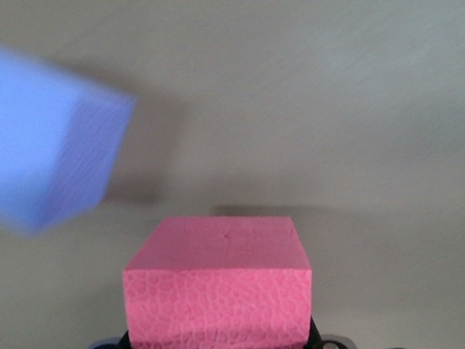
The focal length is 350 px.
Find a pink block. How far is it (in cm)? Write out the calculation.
Pixel: (217, 287)
Endpoints: (126, 310), (310, 310)
Apparent span = 310 - 126 = 184 px
Actual span ~ 5.8 cm
Depth = focal length * actual span / apparent span = 350 * 5.8 / 184 = 11.0 cm
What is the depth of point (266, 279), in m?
0.108
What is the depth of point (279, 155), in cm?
19.0
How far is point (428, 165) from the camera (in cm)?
18.6
